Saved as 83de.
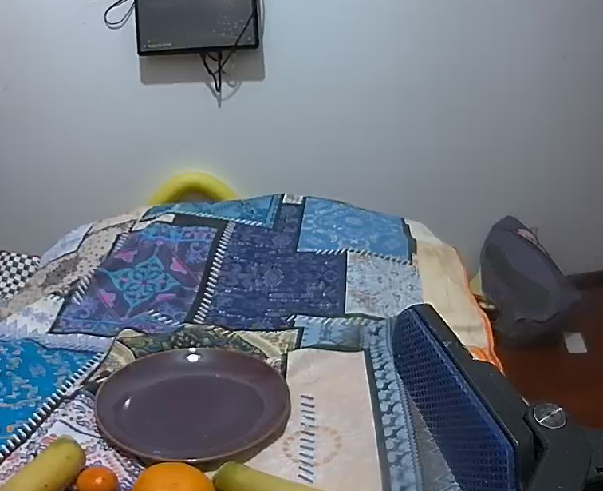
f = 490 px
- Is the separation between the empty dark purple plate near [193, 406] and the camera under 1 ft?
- No
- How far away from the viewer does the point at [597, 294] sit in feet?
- 6.2 ft
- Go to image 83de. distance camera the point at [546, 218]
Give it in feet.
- 5.9 ft
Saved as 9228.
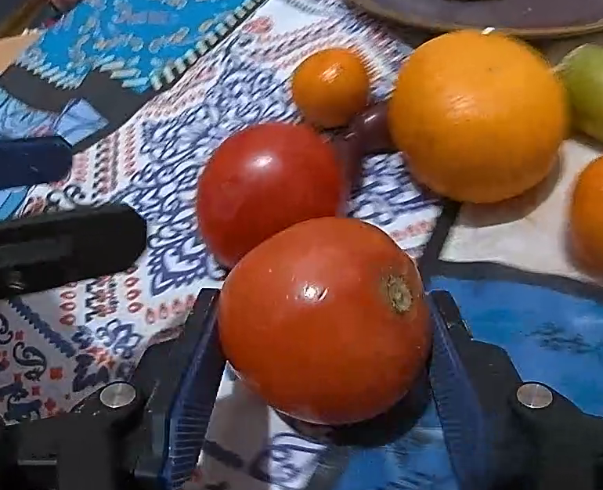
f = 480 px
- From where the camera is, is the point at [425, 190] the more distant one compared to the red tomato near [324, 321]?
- Yes
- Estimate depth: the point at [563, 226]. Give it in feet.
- 0.5 ft
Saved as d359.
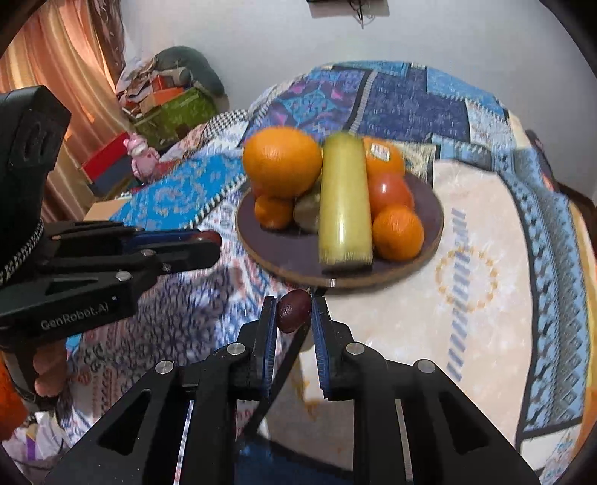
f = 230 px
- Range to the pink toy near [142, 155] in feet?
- 2.5 ft
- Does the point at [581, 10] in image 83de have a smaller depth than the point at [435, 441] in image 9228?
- No
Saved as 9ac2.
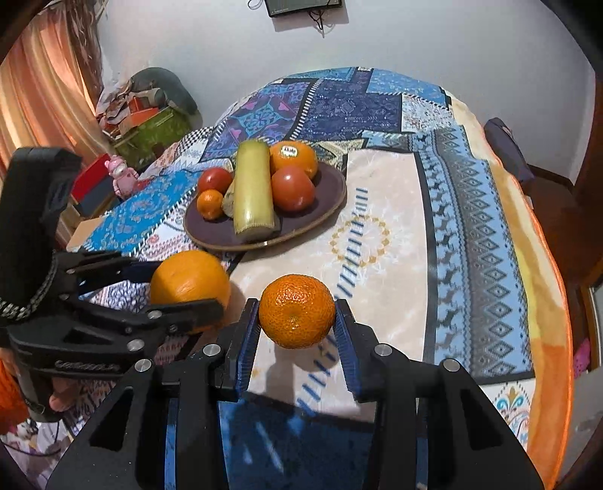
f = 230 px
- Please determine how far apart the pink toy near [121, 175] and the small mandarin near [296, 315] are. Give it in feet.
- 3.5 ft
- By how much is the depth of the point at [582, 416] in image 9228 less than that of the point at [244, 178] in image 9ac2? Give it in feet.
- 0.5 ft
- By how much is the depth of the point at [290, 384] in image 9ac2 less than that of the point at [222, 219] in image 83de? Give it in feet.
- 2.5 ft
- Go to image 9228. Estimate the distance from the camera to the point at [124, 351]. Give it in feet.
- 0.5 ft
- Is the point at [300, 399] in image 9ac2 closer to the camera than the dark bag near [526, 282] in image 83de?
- Yes
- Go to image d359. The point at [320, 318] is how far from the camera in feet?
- 0.3 ft
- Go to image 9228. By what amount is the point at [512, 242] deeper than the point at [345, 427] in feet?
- 0.1 ft
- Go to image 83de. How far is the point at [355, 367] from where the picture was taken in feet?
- 1.7 ft
